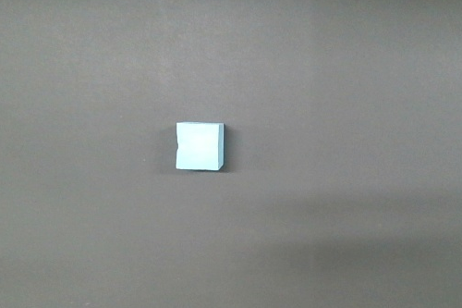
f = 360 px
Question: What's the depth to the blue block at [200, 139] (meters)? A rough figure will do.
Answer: That's 0.49 m.

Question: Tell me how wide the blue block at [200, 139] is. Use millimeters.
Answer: I'd estimate 61 mm.

